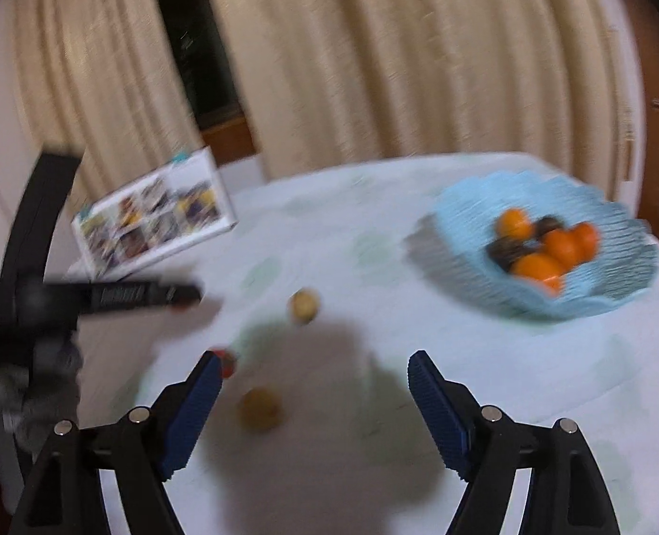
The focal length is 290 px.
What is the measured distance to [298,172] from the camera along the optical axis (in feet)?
2.511

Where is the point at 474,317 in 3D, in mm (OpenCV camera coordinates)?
(110, 36, 199)

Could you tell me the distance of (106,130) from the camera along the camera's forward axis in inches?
23.01

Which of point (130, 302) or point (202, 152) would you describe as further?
point (202, 152)

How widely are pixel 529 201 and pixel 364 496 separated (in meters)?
0.319

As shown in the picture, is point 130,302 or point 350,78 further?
point 350,78

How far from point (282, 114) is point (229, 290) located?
553 mm

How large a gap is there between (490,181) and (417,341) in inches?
7.98

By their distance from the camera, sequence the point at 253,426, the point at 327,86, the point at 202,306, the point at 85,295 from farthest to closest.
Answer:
the point at 327,86 > the point at 202,306 > the point at 253,426 > the point at 85,295

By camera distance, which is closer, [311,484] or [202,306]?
[311,484]

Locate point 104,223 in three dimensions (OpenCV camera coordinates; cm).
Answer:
(-39.2, -8.2, 39.6)

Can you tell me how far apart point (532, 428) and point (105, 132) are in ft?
3.221

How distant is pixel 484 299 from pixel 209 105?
3.255 ft

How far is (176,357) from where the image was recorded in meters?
0.231

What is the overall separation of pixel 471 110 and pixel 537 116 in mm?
208

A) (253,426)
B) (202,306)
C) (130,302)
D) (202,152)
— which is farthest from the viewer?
(202,152)

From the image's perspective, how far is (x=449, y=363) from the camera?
0.564 ft

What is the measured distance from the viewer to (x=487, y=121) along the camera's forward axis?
672 millimetres

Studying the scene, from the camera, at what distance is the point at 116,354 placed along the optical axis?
0.248 meters

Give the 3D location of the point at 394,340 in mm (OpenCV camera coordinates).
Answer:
(47, 52, 201)

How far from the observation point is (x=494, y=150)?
0.717 metres

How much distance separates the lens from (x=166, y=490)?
0.126 metres

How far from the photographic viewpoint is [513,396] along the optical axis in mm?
137
